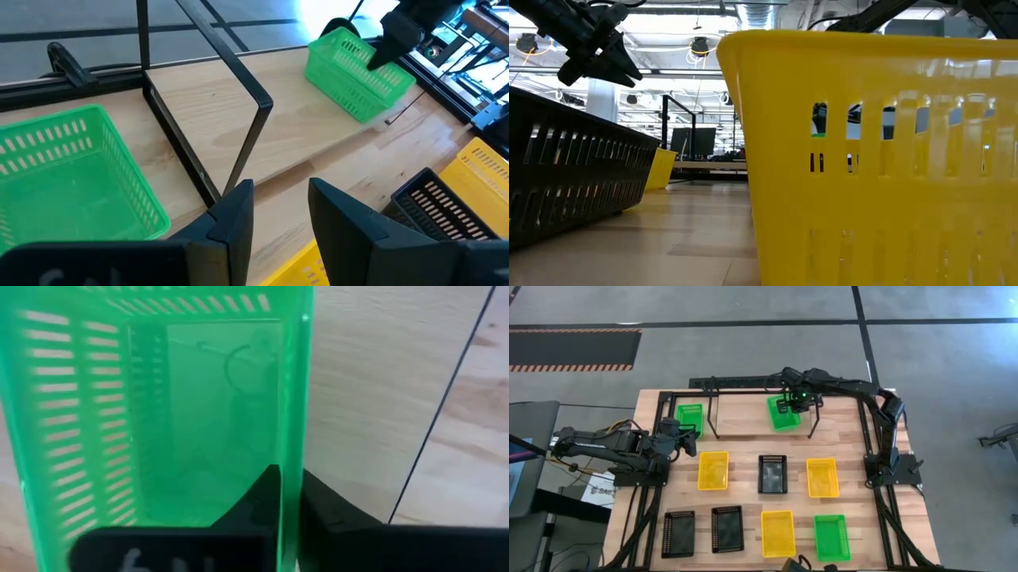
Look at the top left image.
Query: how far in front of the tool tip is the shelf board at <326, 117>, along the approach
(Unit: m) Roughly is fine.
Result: 0.28m.
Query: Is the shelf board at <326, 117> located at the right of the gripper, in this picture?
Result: Yes.
